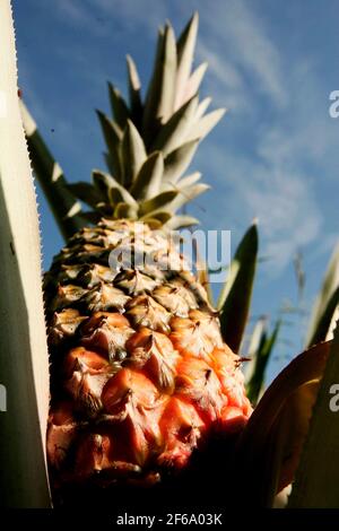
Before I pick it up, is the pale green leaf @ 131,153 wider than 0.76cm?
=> yes
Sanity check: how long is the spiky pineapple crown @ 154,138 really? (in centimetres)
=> 16.0
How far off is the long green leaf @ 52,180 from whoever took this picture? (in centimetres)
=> 62.4
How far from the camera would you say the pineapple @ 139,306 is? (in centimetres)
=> 46.3
